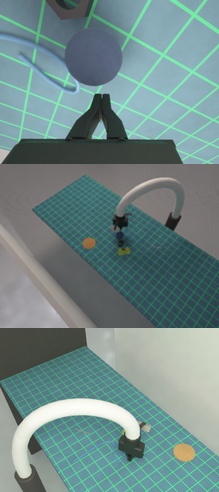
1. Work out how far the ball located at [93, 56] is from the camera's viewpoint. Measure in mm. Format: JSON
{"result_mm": 91}
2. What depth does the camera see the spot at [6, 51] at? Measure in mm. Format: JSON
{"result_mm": 150}
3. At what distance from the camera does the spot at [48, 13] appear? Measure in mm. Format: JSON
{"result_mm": 126}
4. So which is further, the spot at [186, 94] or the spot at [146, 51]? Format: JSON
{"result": "spot at [186, 94]"}
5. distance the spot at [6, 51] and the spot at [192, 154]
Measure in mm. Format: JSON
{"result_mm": 373}
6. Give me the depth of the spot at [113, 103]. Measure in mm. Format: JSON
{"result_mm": 185}
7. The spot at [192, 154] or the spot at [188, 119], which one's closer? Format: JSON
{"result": "spot at [188, 119]"}
